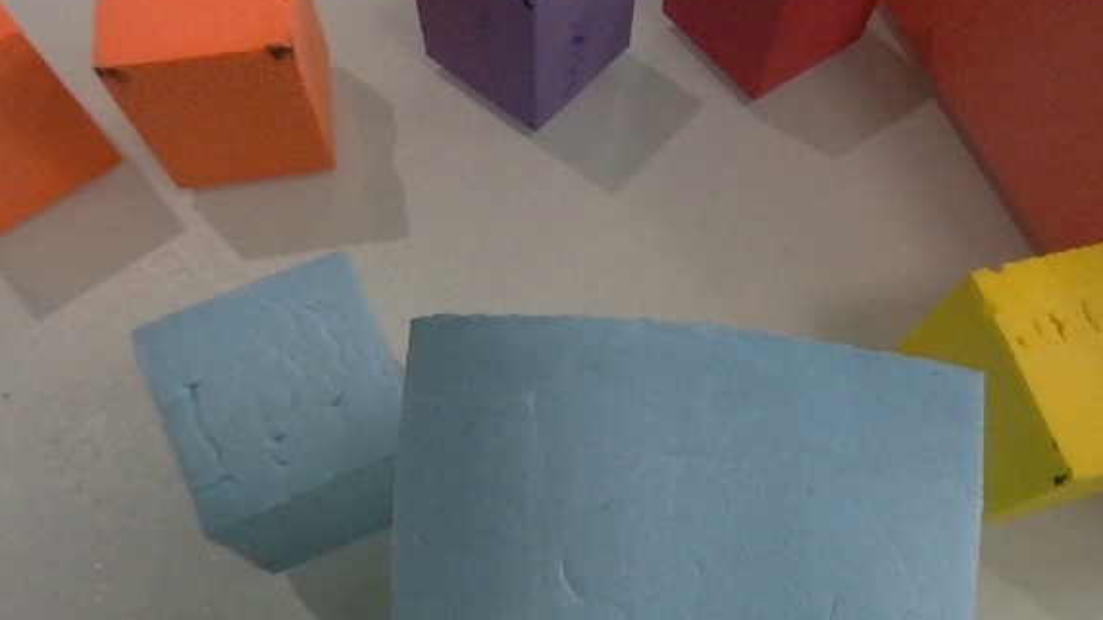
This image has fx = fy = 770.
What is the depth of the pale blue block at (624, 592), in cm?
7.2
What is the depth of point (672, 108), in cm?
30.5
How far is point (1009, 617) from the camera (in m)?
0.236
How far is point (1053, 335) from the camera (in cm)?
19.8
